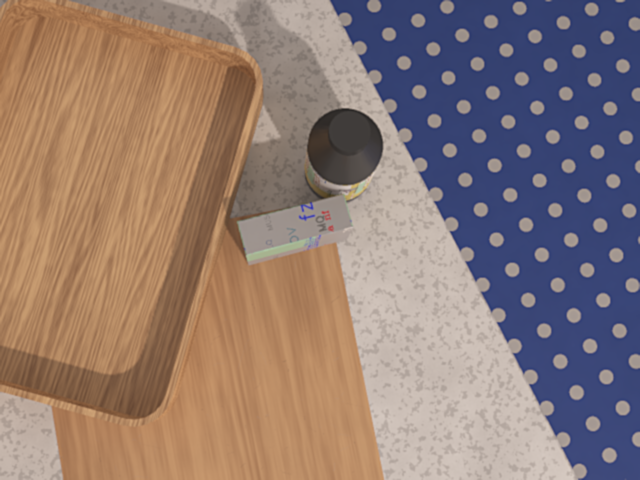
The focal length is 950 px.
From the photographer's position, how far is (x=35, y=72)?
0.815 metres

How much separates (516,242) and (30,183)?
2.882 feet

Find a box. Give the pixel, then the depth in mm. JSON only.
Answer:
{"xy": [295, 229], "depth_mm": 740}

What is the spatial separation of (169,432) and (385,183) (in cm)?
27.7

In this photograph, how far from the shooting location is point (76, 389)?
782mm

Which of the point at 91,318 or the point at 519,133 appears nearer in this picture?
the point at 91,318

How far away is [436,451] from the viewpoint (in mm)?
792

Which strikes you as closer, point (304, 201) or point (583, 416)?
point (304, 201)

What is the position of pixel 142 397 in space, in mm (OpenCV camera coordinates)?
(-146, 129, 783)

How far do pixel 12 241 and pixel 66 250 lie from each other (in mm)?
45

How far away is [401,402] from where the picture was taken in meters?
0.796

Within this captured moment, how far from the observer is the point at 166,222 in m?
0.803

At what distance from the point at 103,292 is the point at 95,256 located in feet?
0.102

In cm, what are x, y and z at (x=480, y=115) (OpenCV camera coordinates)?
(25.4, -19.7, 151.0)

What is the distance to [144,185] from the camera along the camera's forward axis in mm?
807

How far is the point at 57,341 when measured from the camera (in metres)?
0.786

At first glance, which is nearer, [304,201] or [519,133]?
[304,201]

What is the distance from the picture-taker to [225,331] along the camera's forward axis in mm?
796
